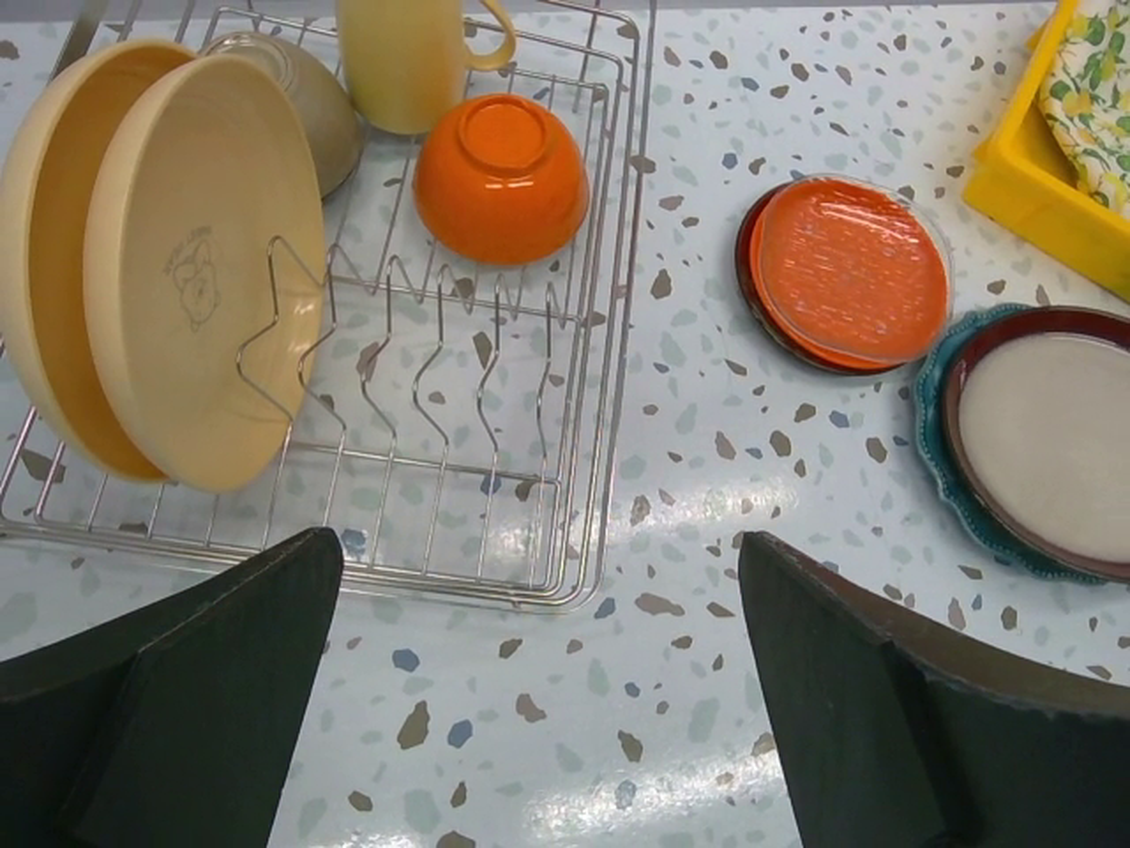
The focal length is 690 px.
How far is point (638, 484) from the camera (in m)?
0.444
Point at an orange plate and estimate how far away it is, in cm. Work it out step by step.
Pixel: (853, 274)
Edges: (755, 237), (949, 309)
Size in pixels = sqrt((949 - 755)^2 + (309 - 237)^2) = 207 px
Real size ≈ 15.1 cm
Distance = focal length * real size / size in pixels = 690 * 15.1 / 207 = 50.3 cm
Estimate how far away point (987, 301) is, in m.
0.532
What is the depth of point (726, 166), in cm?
53.0
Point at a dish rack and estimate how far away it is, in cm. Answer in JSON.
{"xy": [452, 433], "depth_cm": 43.5}
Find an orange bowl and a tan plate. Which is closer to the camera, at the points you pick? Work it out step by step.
Orange bowl: pixel (500, 186), depth ≈ 40.7 cm
Tan plate: pixel (205, 177), depth ≈ 31.4 cm
Comparison: 31.4 < 40.7
Closer: tan plate
